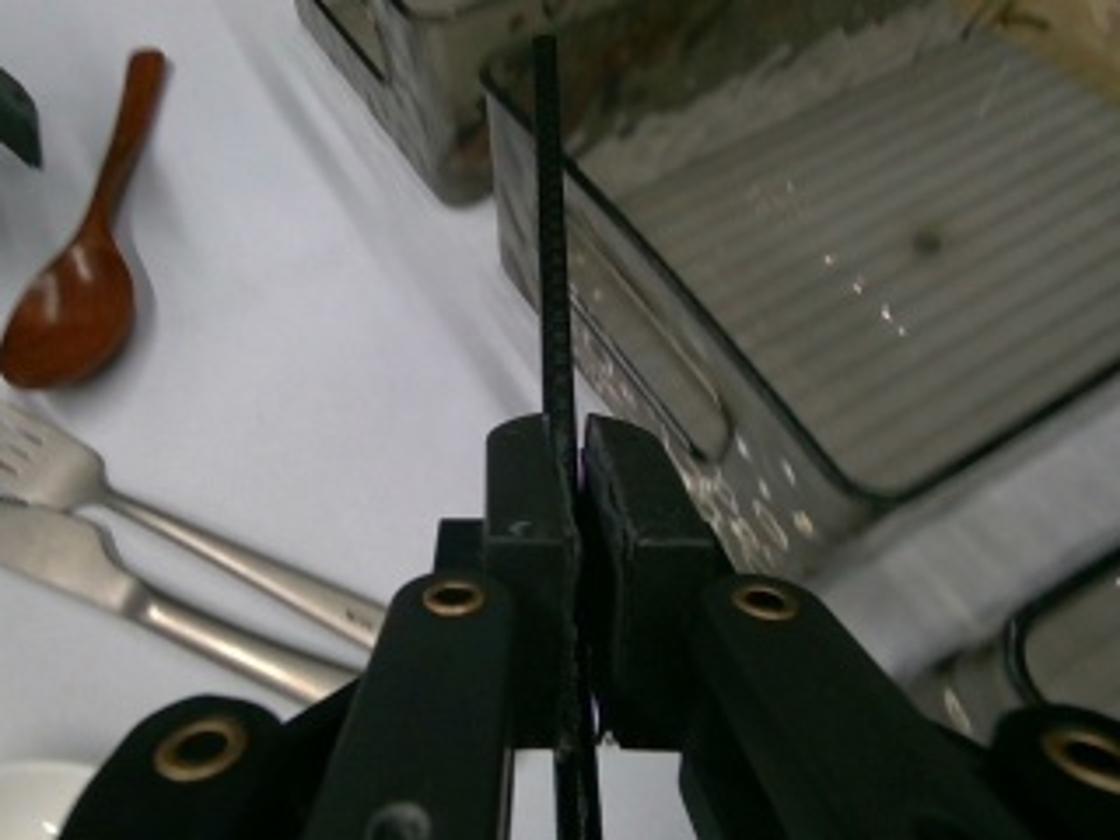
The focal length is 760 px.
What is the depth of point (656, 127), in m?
0.261
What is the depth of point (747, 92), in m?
0.271
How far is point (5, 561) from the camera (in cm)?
22.3
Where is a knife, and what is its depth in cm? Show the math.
Pixel: (40, 540)
Endpoints: (84, 599), (110, 542)
Apparent size = √((110 - 84)² + (599 - 542)²) = 63 px
Actual size ≈ 1.7 cm
Distance = focal length × actual size / apparent size = 760 × 1.7 / 63 = 20.5 cm
